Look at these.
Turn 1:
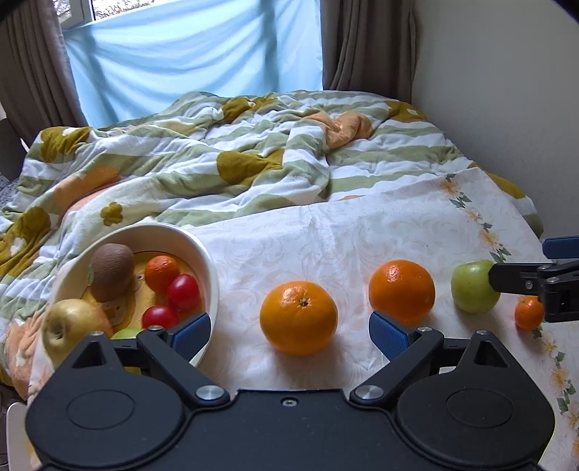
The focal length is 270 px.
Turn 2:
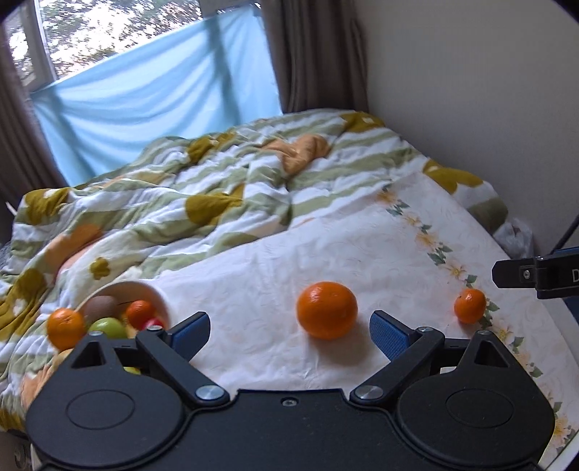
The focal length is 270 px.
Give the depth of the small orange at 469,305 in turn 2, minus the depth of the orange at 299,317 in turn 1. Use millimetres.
41 millimetres.
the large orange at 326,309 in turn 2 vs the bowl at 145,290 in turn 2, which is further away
The bowl.
